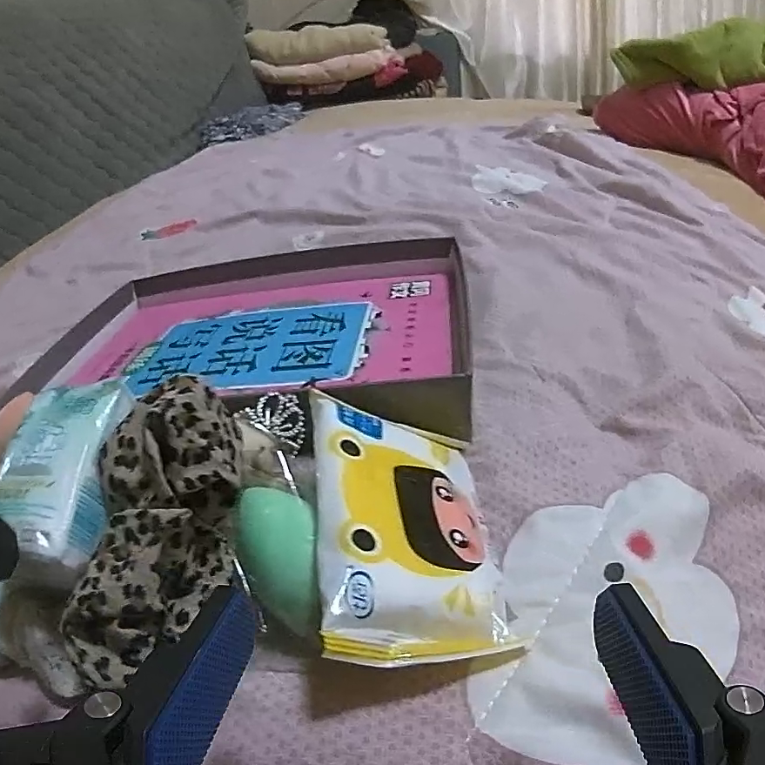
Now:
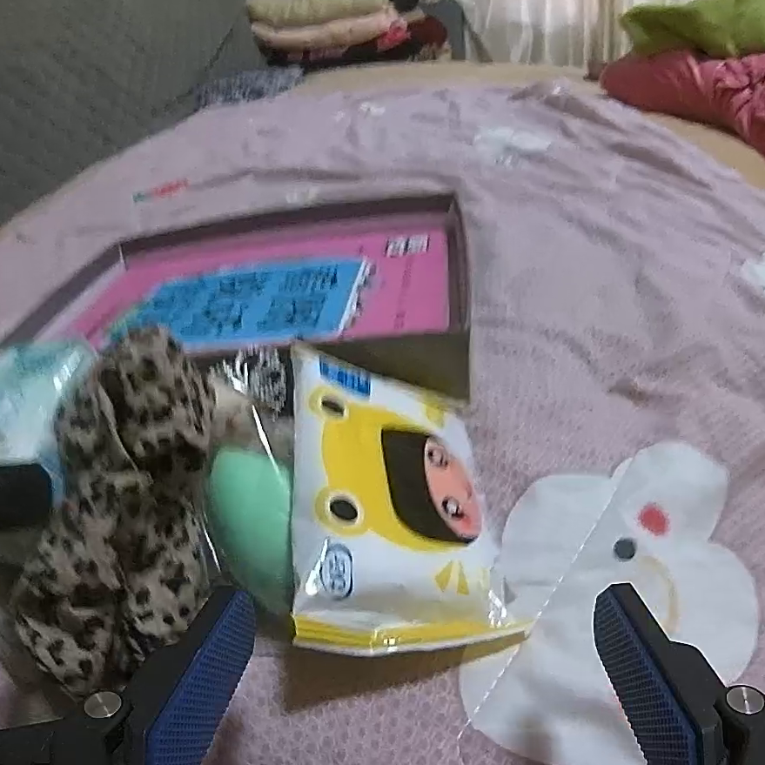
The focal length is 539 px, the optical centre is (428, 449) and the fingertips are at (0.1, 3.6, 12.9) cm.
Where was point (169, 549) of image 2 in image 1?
[205, 575]
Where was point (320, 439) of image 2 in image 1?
[341, 477]
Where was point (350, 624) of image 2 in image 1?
[371, 640]
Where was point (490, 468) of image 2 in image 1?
[491, 501]
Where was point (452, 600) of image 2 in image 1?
[460, 620]
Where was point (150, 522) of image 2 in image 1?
[190, 552]
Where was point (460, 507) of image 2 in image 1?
[466, 537]
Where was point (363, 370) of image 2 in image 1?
[376, 415]
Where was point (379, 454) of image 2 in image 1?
[392, 490]
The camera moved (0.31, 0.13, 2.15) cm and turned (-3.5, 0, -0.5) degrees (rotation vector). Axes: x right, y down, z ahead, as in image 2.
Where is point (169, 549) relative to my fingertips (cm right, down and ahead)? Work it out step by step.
Same point in image 1: (205, 575)
Lens distortion: too large to triangulate
Estimated depth ~ 14.6 cm
Right of the camera ~ -7.8 cm
Down from the camera ~ 3.0 cm
Offset = (right, down, depth) - fingertips = (-7.8, 3.0, 14.6) - (0.1, 3.6, 12.9) = (-7.9, -0.6, 1.7) cm
Between the fingers? no
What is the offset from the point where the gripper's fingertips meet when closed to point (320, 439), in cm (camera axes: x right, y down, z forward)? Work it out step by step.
Same point in image 1: (341, 477)
Lens distortion: small
Without the rotation = (341, 477) rotated by (3.5, 0, 0.5) degrees = (341, 443)
Shift in x = 341 - 320 = 21 px
Pixels from centre = 341 - 428 = -87 px
Depth = (focal length * move right - pixels from centre * move ahead) / shift = (539 * 0.31 - (-87) * 2.15) / 21 = (167.09 - (-187.05)) / 21 = 354.14 / 21 = 16.9 cm
Right of the camera = (x - centre x) * depth / focal length = (320 - 428) * 16.9 / 539 = -3.4 cm
Down from the camera = (y - centre y) * depth / focal length = (439 - 449) * 16.9 / 539 = -0.3 cm
Offset = (right, down, depth) - fingertips = (-3.4, -0.3, 16.9) - (0.1, 3.6, 12.9) = (-3.5, -3.9, 4.0) cm
Between the fingers? no
